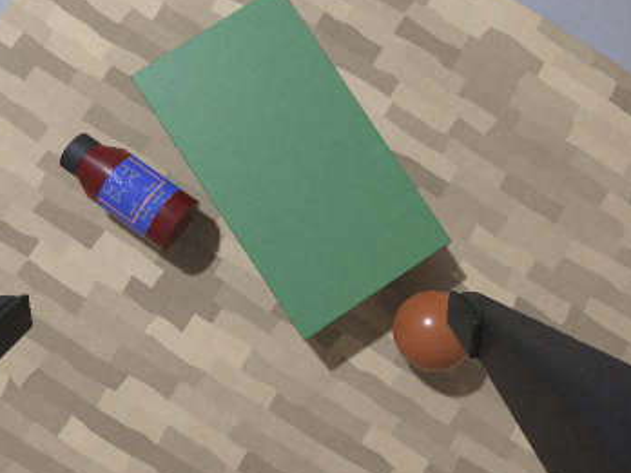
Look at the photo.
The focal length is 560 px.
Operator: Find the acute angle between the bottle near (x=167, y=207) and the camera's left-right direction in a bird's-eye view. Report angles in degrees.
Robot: 35 degrees
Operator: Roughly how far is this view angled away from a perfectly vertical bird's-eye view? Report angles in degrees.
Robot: 7 degrees
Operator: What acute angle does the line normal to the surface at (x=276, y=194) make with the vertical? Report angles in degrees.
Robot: 0 degrees
